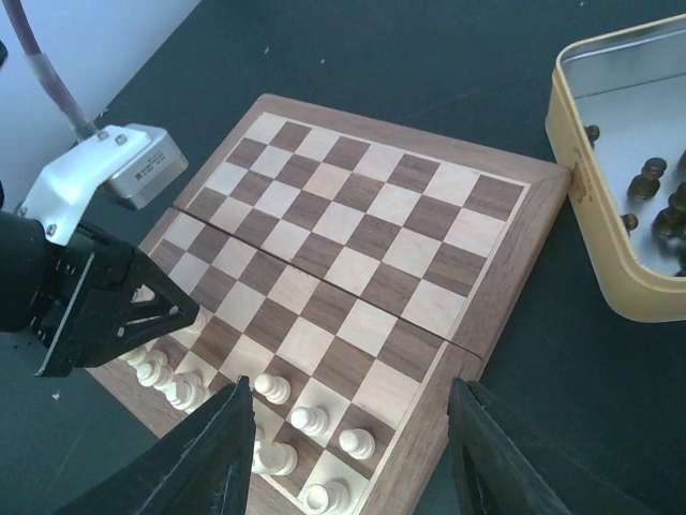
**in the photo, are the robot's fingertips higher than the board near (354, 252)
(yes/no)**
No.

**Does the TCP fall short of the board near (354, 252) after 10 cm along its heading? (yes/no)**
Yes

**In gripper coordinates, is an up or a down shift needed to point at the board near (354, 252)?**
Move down.

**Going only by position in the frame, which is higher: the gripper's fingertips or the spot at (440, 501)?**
In the frame, the gripper's fingertips appear higher than the spot at (440, 501).

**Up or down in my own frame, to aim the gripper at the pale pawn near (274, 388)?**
It's down in the gripper's frame.

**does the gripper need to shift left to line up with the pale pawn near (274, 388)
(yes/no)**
Yes

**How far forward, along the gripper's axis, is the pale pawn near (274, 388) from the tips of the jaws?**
11.9 cm ahead.

